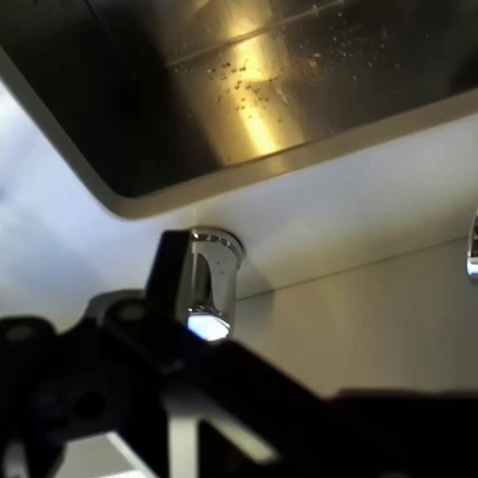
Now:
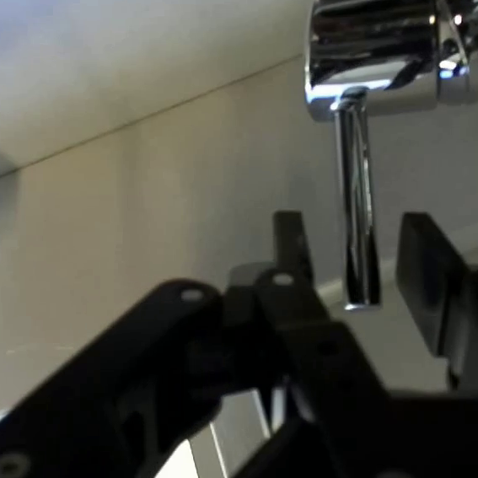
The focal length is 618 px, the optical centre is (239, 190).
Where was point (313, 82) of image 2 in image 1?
[472, 261]
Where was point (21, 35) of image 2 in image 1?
[296, 215]
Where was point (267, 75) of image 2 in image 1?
[444, 247]
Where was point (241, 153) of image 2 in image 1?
[423, 298]
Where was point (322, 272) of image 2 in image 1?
[474, 385]
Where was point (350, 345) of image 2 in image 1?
on the gripper
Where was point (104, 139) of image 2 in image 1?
[330, 277]
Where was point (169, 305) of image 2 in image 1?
on the gripper
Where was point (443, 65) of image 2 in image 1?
out of view
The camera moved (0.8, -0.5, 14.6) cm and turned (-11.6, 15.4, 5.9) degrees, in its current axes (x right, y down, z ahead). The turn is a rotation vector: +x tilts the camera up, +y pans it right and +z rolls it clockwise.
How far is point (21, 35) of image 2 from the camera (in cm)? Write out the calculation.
Same point in image 1: (296, 215)
Lens distortion: small
Without the rotation = (296, 215) rotated by (11.6, -15.4, -5.9) degrees = (124, 91)
Disparity in x = 124 - 21 = 103 px
Pixels from centre = 124 - 239 = -115 px
Depth = (focal length * move right - pixels from centre * move ahead) / disparity = (618 * 0.8 - (-115) * 14.6) / 103 = (494.4 - (-1679)) / 103 = 2173.4 / 103 = 21.1 cm
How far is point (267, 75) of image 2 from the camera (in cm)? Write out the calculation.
Same point in image 1: (444, 247)
Lens distortion: small
Without the rotation = (444, 247) rotated by (11.6, -15.4, -5.9) degrees = (269, 109)
Disparity in y = 109 - 75 = 34 px
Pixels from centre = 109 - 190 = -81 px
Depth = (focal length * move down - pixels from centre * move ahead) / disparity = (618 * (-0.5) - (-81) * 14.6) / 34 = (-309 - (-1182.6)) / 34 = 873.6 / 34 = 25.7 cm
